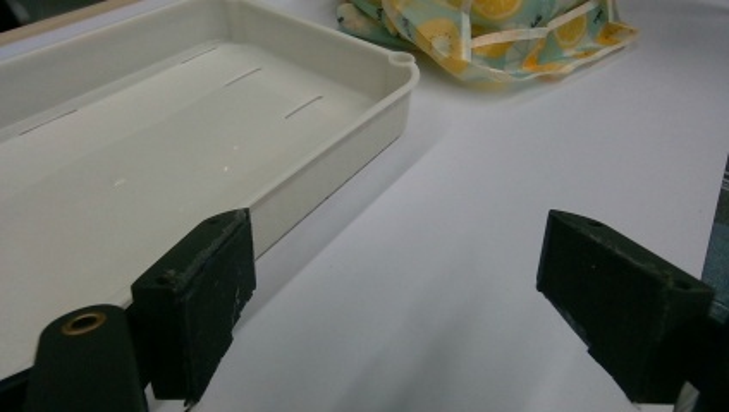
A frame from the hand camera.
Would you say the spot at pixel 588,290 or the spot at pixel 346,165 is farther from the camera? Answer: The more distant is the spot at pixel 346,165.
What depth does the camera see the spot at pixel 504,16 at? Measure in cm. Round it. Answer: Roughly 27 cm.
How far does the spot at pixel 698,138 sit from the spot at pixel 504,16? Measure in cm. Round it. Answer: Approximately 16 cm.
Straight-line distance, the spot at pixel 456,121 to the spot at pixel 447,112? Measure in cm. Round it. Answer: Close to 1 cm.
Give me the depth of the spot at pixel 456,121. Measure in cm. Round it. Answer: Maybe 26 cm.
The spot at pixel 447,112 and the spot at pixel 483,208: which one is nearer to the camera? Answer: the spot at pixel 483,208
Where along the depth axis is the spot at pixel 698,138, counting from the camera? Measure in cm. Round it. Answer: Roughly 25 cm.
